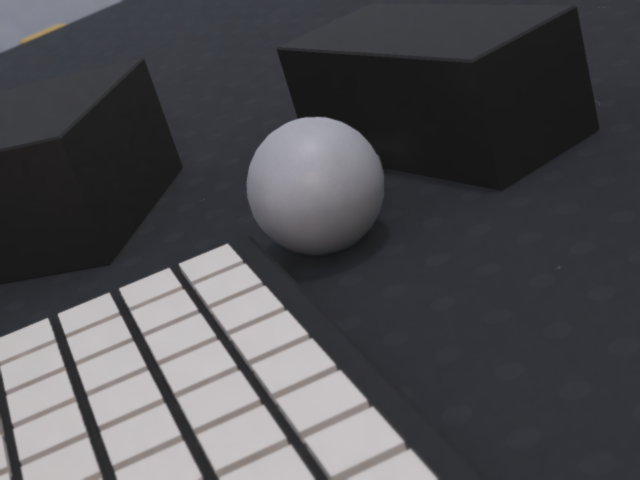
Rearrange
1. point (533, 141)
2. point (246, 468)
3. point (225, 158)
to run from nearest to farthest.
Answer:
point (246, 468) < point (533, 141) < point (225, 158)

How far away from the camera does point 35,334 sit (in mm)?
311

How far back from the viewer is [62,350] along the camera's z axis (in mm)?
304

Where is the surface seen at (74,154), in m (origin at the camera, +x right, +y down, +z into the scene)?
(-0.084, -0.029, 0.377)

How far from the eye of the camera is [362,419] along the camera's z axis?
0.744 feet

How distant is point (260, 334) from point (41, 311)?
12.4 cm

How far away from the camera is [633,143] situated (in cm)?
35.7

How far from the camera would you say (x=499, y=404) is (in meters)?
0.25

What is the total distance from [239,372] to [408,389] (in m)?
0.04

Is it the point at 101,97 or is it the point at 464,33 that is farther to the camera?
the point at 101,97

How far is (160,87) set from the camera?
60.4 cm

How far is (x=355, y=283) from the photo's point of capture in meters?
0.32

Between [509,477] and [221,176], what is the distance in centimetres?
24.3

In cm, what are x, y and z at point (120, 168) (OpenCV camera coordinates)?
(-7.4, -2.7, 40.8)

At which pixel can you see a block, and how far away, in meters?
(450, 86), 0.347 meters

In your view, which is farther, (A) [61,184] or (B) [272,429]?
(A) [61,184]

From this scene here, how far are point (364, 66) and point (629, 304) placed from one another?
146 mm

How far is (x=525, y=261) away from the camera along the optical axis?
1.002 feet
